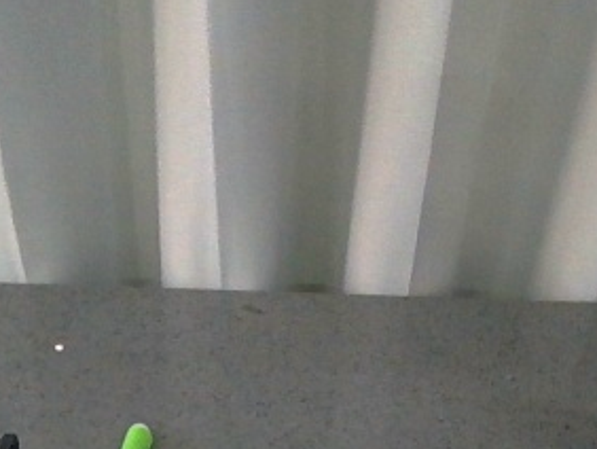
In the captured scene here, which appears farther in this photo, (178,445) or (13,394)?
(13,394)

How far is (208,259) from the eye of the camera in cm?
64.5

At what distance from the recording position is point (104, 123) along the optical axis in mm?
634

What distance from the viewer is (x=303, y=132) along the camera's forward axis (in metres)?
0.63

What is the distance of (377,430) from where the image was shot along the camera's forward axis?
52.2cm

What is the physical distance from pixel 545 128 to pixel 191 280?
0.967 feet

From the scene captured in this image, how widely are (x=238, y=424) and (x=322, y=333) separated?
12.0 cm

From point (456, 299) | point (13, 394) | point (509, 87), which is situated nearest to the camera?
point (13, 394)

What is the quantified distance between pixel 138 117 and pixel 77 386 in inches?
8.01

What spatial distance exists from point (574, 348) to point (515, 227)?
118 millimetres

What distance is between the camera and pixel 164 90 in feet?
1.92

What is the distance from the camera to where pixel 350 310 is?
646 mm

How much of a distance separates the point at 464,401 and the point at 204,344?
0.18 m

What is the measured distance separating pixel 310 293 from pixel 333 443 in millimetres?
177

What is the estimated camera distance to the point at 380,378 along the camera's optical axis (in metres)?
0.57

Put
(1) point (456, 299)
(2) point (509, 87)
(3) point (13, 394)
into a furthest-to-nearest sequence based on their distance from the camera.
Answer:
(1) point (456, 299), (2) point (509, 87), (3) point (13, 394)

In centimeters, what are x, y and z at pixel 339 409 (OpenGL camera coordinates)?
(2.7, -12.0, -53.9)

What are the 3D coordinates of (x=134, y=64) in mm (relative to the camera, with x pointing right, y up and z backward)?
(-117, 113, -609)

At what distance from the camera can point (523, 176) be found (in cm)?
67.0

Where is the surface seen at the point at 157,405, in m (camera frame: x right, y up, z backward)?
(-0.090, -0.116, -0.531)

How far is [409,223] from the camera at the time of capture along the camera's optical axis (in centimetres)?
63.3
